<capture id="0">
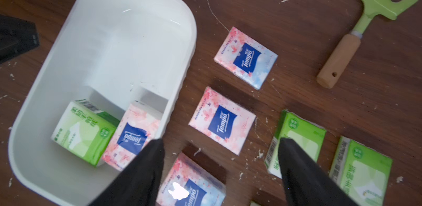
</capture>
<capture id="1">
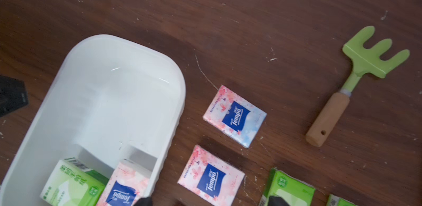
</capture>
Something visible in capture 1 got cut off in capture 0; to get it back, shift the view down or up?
Up
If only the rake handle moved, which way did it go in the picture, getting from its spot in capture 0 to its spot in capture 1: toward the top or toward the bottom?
Toward the bottom
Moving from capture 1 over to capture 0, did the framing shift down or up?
Down
